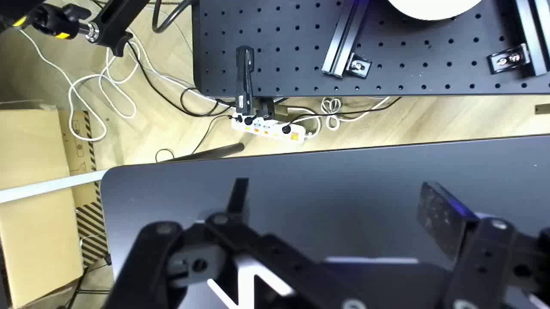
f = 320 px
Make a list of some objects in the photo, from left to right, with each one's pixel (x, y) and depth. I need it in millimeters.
1. cardboard box: [39, 239], 1303 mm
2. cardboard box: [80, 153], 1521 mm
3. black perforated metal board: [290, 40], 587 mm
4. white cable: [332, 106], 1233 mm

